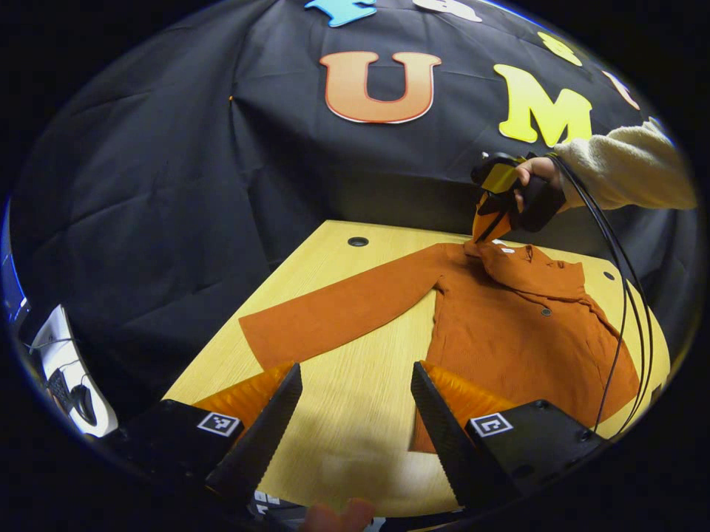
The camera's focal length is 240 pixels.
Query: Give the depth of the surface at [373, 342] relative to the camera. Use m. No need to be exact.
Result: approx. 0.32 m
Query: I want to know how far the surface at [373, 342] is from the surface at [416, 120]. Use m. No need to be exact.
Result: approx. 0.57 m
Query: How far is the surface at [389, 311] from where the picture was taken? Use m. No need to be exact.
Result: approx. 0.38 m
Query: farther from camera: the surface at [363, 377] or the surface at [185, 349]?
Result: the surface at [185, 349]
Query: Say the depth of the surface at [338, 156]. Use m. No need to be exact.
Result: approx. 0.57 m
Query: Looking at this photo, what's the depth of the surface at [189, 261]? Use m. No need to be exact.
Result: approx. 0.60 m
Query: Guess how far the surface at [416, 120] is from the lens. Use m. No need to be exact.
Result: approx. 0.47 m
